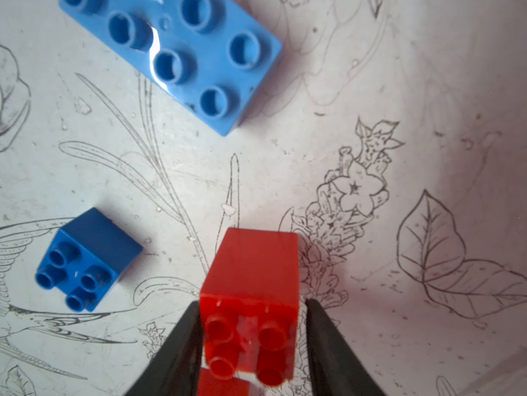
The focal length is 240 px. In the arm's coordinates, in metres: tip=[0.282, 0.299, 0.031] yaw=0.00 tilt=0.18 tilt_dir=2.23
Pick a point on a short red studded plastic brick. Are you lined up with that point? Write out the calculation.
Short red studded plastic brick: at (250, 295)
Where the gripper would land: (254, 315)
Offset right in the image ≈ -0.001 m
Offset up in the image ≈ 0.020 m
Image right, in the arm's axes = (cos(yaw), sin(yaw)) = (cos(0.00), sin(0.00)) = (1.000, 0.000)
Image up, in the arm's axes = (-sin(yaw), cos(yaw)) = (0.000, 1.000)
Move = offset right · image right + offset up · image up = -0.001 · (1.000, 0.000) + 0.020 · (0.000, 1.000) = (-0.001, 0.020) m
New position = tip + move = (0.282, 0.299) + (-0.001, 0.020) = (0.281, 0.319) m
Length of the move = √((-0.001)² + 0.020²) = 0.02002 m
Lined up (within 0.02 m)? 0.02002 ≥ 0.02, so no
